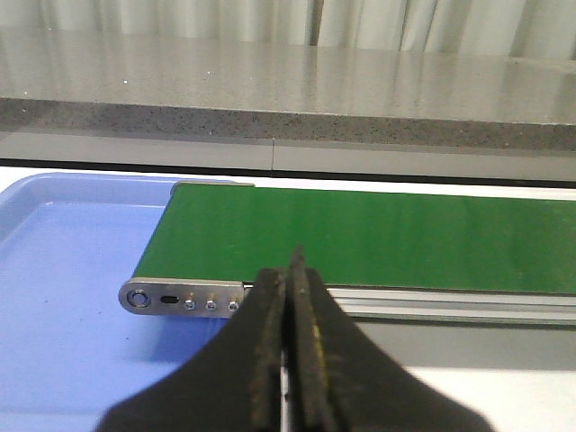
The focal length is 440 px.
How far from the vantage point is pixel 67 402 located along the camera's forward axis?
290 millimetres

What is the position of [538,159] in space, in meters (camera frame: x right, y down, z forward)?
(0.353, -0.051, 0.629)

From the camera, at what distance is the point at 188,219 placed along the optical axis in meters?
0.37

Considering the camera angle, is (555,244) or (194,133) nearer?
(555,244)

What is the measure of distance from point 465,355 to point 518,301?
0.07 metres

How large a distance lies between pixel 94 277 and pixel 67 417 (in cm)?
14.0

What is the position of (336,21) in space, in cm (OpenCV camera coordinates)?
(11.5, -42.4, 107.6)

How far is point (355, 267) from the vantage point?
0.32 m

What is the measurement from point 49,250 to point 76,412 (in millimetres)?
196

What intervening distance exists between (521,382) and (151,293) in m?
0.27

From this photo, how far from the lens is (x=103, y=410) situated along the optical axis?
0.938 ft

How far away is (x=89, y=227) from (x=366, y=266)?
0.31 m

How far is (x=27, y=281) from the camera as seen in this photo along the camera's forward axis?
39.1 cm

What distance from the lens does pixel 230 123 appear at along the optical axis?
0.58m

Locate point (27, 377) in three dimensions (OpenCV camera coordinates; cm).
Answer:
(-17.9, 12.4, 30.4)

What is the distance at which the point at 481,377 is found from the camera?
0.33 metres

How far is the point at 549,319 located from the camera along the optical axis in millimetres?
317

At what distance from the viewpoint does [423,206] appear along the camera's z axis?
41.7 cm

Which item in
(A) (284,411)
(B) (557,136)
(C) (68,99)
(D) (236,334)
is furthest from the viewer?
(B) (557,136)

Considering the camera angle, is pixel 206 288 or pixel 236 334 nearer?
pixel 236 334

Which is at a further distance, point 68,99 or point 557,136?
point 557,136

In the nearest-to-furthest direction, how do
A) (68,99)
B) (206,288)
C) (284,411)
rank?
(284,411) → (206,288) → (68,99)

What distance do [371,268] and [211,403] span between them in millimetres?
272
